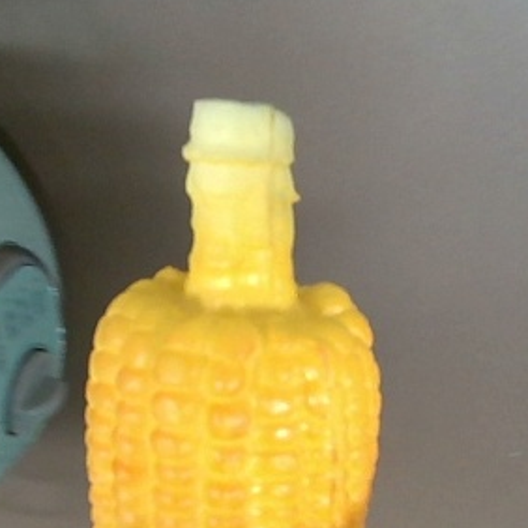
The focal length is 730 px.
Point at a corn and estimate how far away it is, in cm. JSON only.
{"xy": [234, 375], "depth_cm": 10.7}
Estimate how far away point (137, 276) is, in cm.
39.0
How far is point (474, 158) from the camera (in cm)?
34.1
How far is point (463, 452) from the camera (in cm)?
42.1
